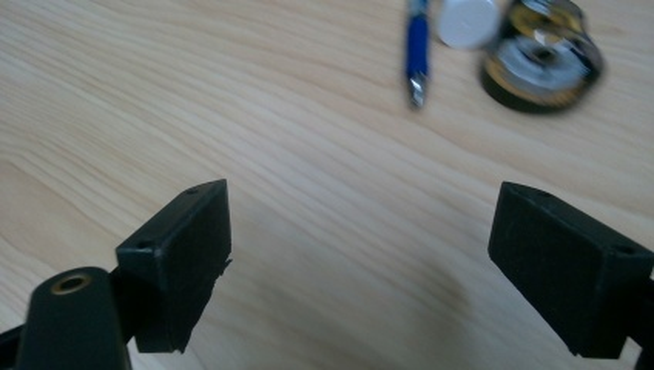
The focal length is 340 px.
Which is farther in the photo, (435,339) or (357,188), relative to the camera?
(357,188)

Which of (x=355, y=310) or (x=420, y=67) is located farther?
(x=420, y=67)

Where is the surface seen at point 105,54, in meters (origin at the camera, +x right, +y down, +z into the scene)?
(-0.117, -0.069, 0.176)

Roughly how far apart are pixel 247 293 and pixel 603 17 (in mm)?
230

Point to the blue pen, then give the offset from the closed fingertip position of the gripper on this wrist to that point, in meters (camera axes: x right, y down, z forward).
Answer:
[417,47], offset (0.034, -0.072, 0.047)

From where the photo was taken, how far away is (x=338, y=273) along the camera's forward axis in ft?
0.38

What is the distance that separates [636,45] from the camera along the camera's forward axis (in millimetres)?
170

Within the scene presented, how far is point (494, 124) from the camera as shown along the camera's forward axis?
0.479 ft

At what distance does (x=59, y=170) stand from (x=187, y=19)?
0.11 metres

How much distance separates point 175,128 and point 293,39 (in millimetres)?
78

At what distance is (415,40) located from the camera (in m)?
0.16

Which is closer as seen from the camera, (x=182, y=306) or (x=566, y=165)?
(x=182, y=306)

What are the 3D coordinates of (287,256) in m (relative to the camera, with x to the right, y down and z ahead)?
(-0.014, 0.025, 0.118)

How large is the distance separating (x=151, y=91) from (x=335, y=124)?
0.09 m

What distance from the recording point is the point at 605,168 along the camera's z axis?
133 mm

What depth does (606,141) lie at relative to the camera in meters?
0.14

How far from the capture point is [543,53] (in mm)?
148

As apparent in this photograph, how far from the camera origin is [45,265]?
0.390ft
